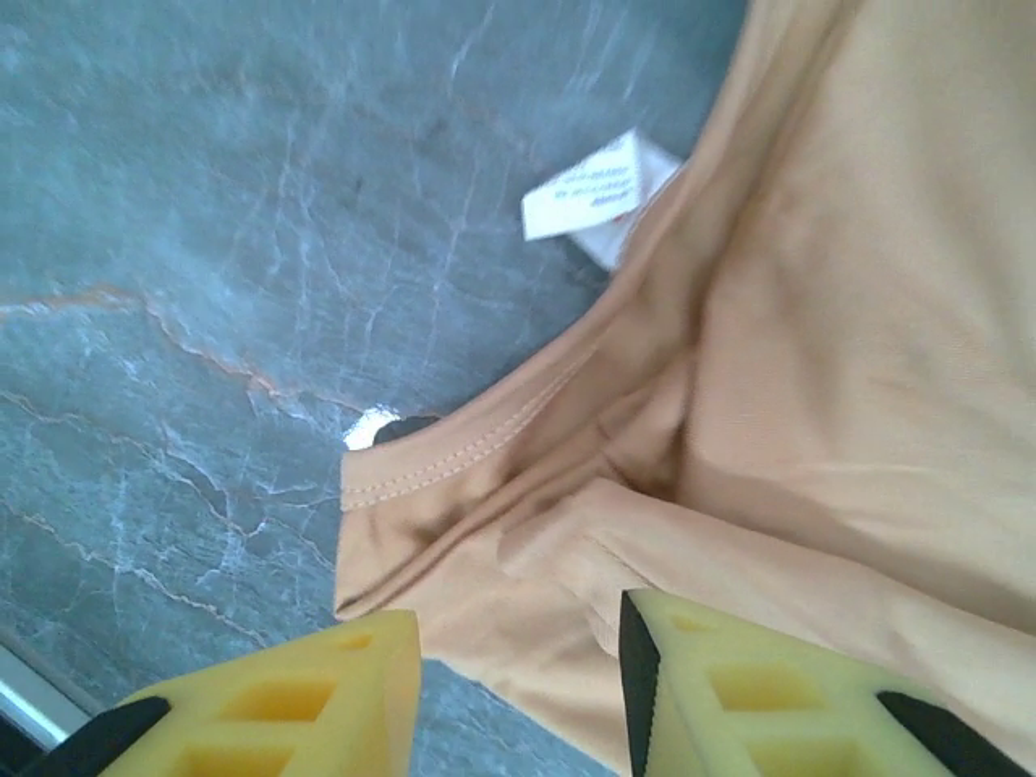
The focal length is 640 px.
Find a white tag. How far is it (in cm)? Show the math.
Position in the image: (588, 203)
Opposite edges: (568, 234), (634, 130)
Apparent size = √((634 - 568)² + (234 - 130)²) = 123 px
Actual size ≈ 2.6 cm
Depth = focal length × actual size / apparent size = 640 × 2.6 / 123 = 13.5 cm
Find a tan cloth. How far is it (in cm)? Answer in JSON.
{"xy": [779, 433], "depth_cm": 14.7}
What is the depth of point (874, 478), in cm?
14.5
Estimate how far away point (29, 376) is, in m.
0.180
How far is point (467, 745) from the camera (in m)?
0.178
